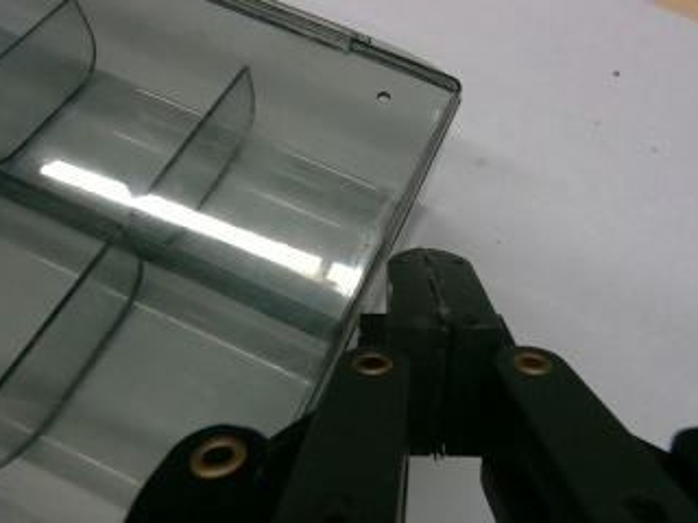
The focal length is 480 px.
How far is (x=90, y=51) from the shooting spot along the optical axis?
179mm

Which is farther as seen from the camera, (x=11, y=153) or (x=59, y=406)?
(x=11, y=153)

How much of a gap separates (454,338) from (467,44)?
156 millimetres

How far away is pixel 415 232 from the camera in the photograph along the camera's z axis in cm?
15.4

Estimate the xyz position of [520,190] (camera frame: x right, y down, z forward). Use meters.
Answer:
(0.060, -0.025, 0.163)

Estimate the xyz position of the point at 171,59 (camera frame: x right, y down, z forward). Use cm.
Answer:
(-6.5, -7.5, 17.9)

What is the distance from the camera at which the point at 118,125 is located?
166mm

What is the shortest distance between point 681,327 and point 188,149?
0.565ft

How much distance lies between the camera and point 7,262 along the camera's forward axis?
143mm

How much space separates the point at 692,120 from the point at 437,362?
0.18 meters

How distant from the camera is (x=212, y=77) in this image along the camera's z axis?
17.7cm

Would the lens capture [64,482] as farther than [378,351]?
Yes

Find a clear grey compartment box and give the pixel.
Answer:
(195, 208)

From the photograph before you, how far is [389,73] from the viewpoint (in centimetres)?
18.2

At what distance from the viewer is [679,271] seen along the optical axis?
0.502 feet

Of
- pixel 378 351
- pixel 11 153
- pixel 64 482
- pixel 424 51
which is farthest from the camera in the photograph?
pixel 424 51

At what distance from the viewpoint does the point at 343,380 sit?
0.224 feet
